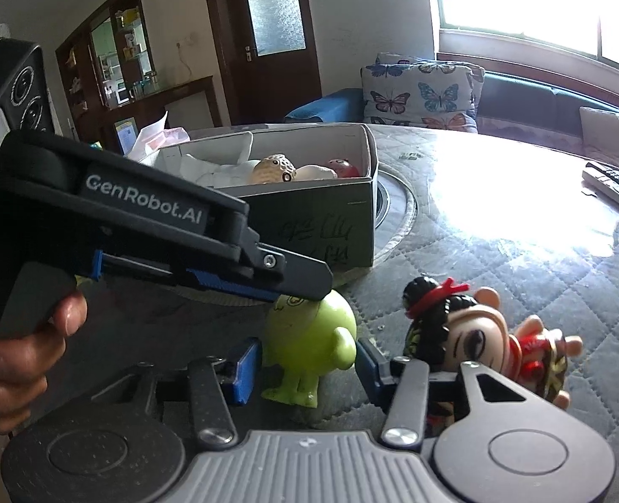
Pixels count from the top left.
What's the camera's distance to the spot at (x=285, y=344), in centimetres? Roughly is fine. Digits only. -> 13
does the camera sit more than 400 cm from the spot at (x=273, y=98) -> No.
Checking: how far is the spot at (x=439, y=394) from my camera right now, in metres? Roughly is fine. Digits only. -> 0.08
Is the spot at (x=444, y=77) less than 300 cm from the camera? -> Yes.
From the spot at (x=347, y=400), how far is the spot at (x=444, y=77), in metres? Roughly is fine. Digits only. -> 1.64
